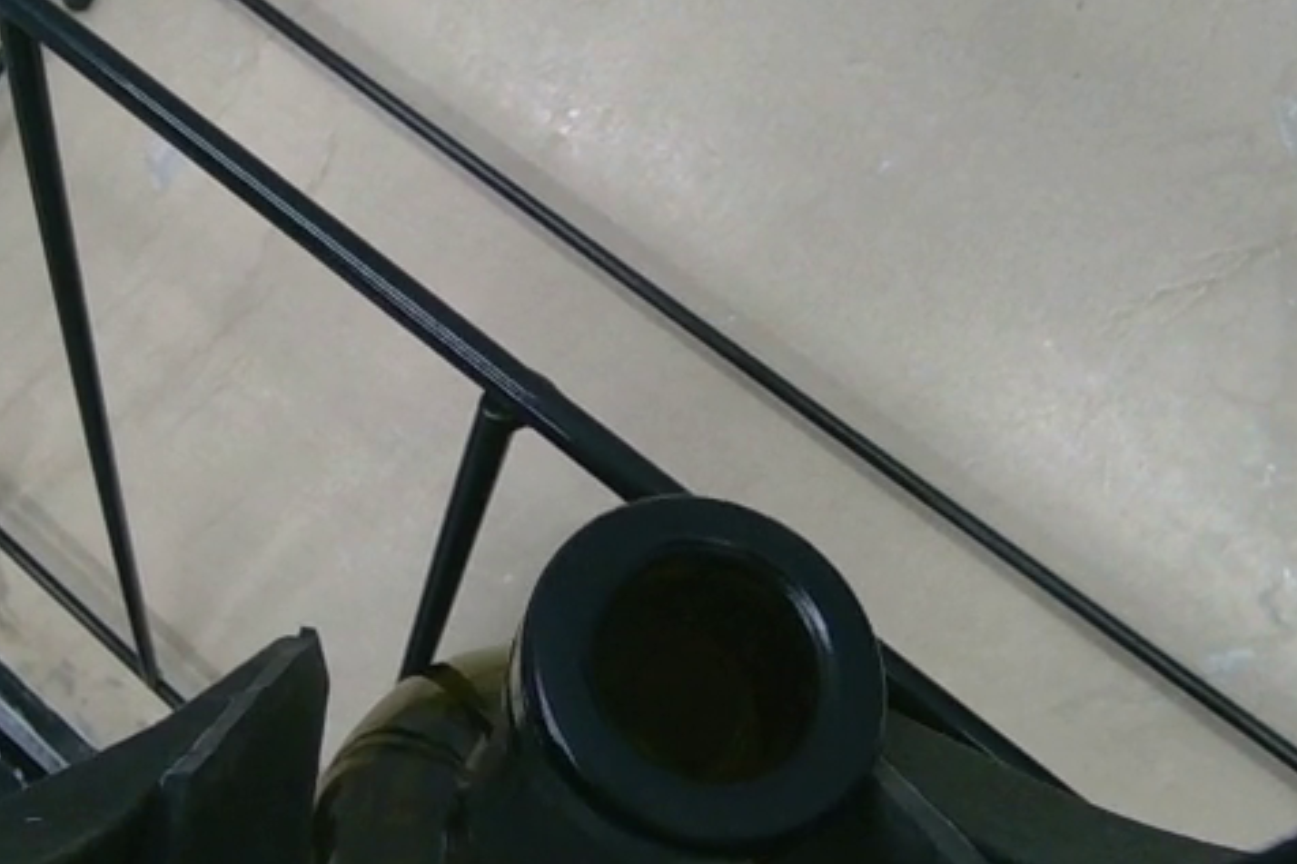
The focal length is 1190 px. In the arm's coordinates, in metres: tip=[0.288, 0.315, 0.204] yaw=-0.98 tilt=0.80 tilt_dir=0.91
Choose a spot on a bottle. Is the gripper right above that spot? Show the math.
Bottle: pixel (573, 783)
Going straight down, the gripper lands at: (743, 501)
Offset right in the picture ≈ 0.019 m (measured parallel to the ground, though from here the point appears left of the landing spot)
Offset up in the picture ≈ 0.002 m
Picture right, in the arm's axes = (cos(yaw), sin(yaw)) = (cos(-0.98), sin(-0.98)) = (0.557, -0.830)
Picture up, in the arm's axes = (-sin(yaw), cos(yaw)) = (0.830, 0.557)
Move = offset right × picture right + offset up × picture up = 0.019 × (0.557, -0.830) + 0.002 × (0.830, 0.557) = (0.012, -0.015) m
Target = tip + move = (0.288, 0.315) + (0.012, -0.015) = (0.300, 0.300) m
Distance to move = √(0.012² + (-0.015)²) = 0.019 m
Lined up (within 0.02 m)? 0.019 < 0.02, so yes
